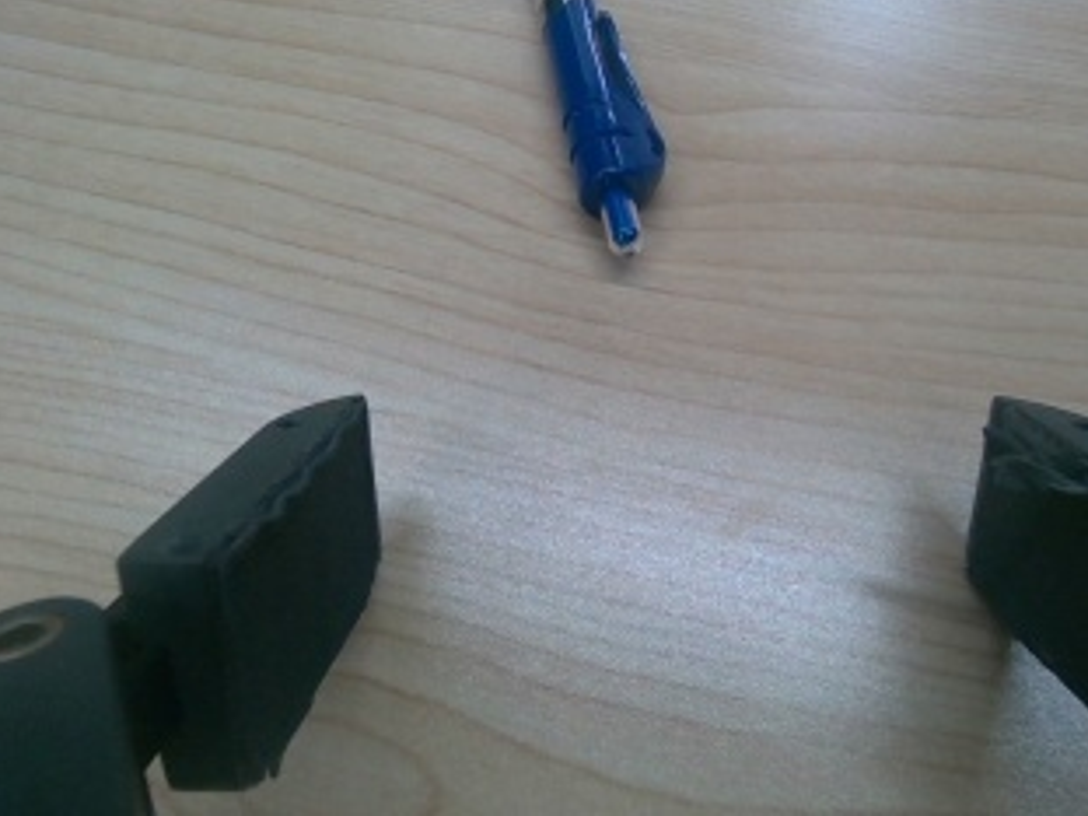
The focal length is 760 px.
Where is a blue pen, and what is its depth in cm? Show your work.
Location: (617, 145)
Opposite edges: (564, 119), (643, 101)
Span in pixels = sqrt((643 - 564)^2 + (119 - 101)^2) = 81 px
Physical span: about 1.4 cm
Depth = focal length * physical span / span in pixels = 760 * 1.4 / 81 = 13.1 cm
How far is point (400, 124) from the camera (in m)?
0.14
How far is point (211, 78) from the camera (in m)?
0.15
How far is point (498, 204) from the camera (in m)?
0.13
